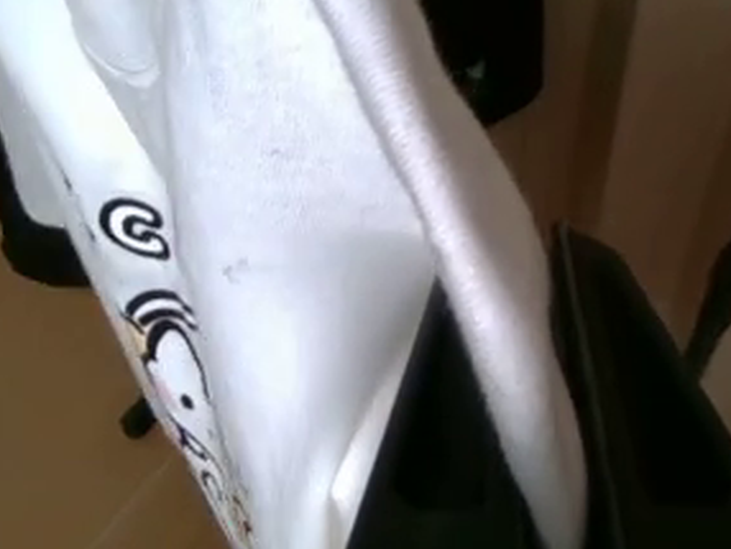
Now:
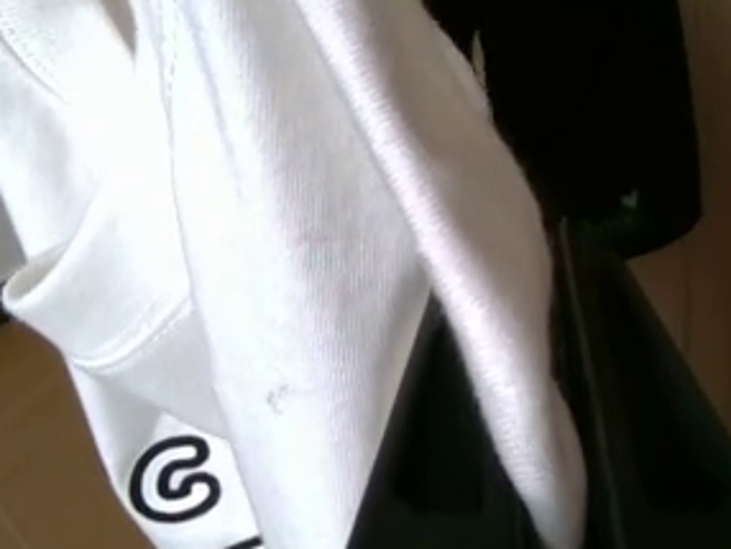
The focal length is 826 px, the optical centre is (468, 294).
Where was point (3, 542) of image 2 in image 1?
out of view
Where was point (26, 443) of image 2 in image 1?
out of view
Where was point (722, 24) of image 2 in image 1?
out of view
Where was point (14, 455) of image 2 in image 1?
out of view
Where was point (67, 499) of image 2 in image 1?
out of view
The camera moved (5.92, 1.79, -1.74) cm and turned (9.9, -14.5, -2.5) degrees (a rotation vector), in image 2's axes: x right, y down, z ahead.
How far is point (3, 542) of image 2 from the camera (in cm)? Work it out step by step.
Same point in image 1: out of view, so can't triangulate
Estimated depth ≈ 145.3 cm
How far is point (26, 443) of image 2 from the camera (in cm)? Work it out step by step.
Same point in image 1: out of view, so can't triangulate
Estimated depth ≈ 160.5 cm
